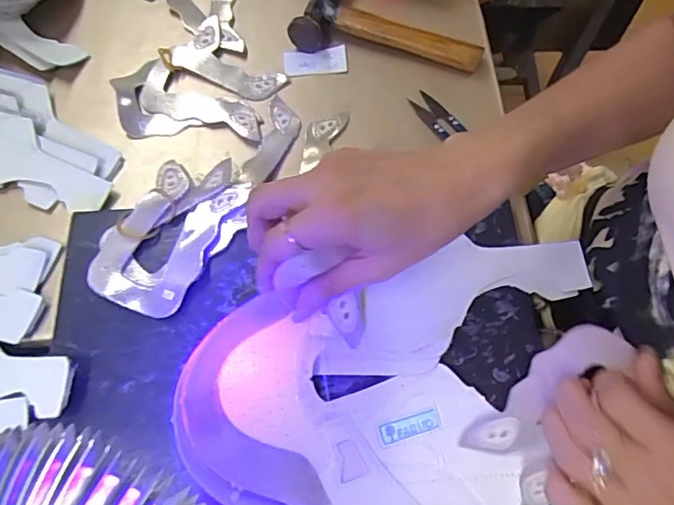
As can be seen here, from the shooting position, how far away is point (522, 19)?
835 millimetres

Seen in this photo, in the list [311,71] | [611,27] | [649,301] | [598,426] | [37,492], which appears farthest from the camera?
[611,27]

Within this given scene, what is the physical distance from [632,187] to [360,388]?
23.3 cm

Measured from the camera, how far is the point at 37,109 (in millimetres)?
419

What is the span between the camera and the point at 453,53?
43.0cm

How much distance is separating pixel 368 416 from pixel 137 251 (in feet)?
0.601

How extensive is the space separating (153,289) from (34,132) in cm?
17.2

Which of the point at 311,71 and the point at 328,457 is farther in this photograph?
the point at 311,71

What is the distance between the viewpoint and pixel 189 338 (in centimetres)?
34.0

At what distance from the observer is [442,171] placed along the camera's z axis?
0.898 feet

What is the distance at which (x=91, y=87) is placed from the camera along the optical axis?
0.439m

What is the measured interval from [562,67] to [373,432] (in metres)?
0.888

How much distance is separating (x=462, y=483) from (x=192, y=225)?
233mm

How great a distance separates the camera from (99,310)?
346 mm

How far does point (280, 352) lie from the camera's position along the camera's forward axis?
0.318 m

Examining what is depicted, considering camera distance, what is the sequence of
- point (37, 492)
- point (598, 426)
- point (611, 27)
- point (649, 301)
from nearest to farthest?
point (37, 492) < point (598, 426) < point (649, 301) < point (611, 27)

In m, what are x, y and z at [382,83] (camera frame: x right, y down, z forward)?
(0.039, -0.144, 0.436)

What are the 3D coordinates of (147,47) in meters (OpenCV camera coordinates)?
(-0.164, -0.179, 0.452)

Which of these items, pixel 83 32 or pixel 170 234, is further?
pixel 83 32

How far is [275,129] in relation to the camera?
41.9 centimetres

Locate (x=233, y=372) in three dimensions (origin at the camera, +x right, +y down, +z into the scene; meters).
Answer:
(-0.058, 0.068, 0.310)

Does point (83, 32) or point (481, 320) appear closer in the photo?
point (481, 320)

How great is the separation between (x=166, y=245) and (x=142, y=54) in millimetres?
197
